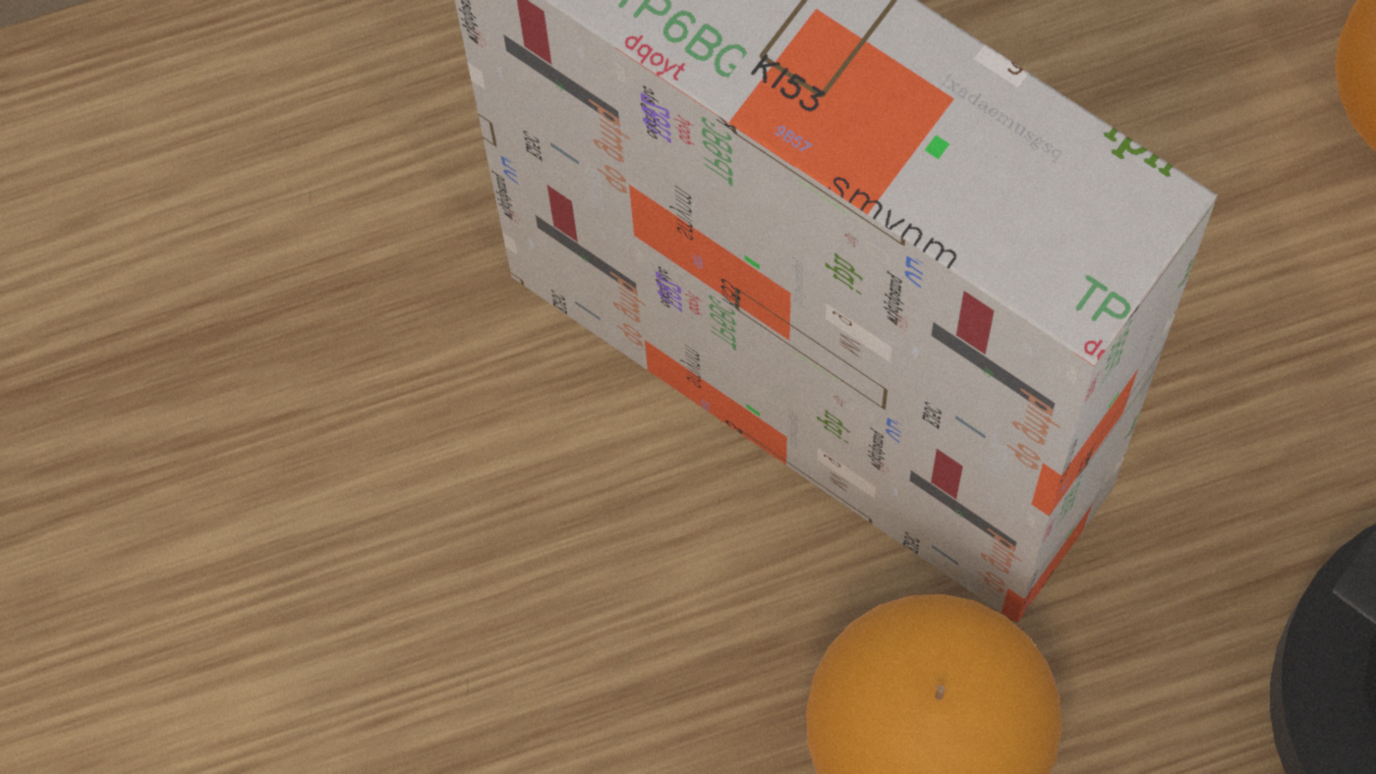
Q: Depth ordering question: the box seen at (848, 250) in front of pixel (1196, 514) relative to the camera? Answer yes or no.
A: yes
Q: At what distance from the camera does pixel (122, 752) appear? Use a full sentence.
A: In this image, the depth of pixel (122, 752) is roughly 113.9 centimeters.
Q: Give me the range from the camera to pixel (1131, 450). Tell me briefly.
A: The picture puts pixel (1131, 450) at a depth of 116.3 centimeters.
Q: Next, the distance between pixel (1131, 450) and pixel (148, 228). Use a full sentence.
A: In the real scene, pixel (1131, 450) and pixel (148, 228) are separated by 34.1 centimeters, point to point.
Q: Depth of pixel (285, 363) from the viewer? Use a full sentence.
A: Seen from the camera, pixel (285, 363) lies at a depth of 117.8 centimeters.
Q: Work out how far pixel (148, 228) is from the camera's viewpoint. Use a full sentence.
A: In this image, the depth of pixel (148, 228) is roughly 119.3 centimeters.
